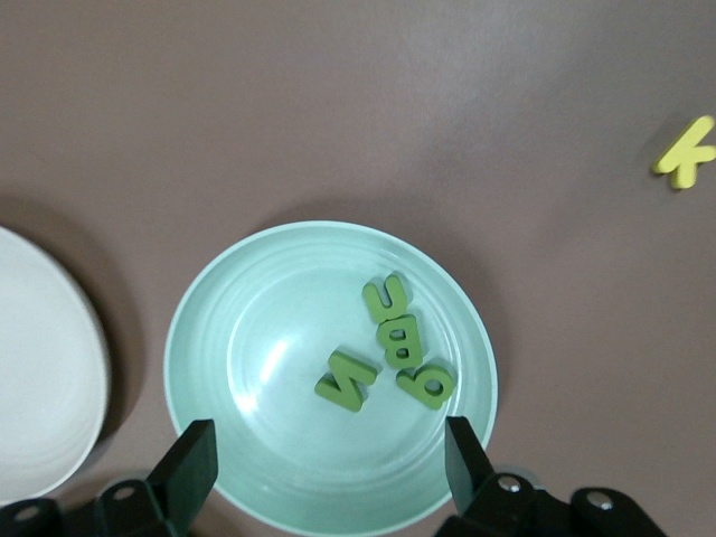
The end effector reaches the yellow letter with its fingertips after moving 18.5 centimetres right, 11.4 centimetres up and 7.7 centimetres forward.
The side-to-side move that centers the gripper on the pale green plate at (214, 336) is 8.1 centimetres left.
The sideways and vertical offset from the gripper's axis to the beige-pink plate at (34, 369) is 21.5 centimetres left and 2.5 centimetres down.
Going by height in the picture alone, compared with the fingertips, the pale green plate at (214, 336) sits higher.
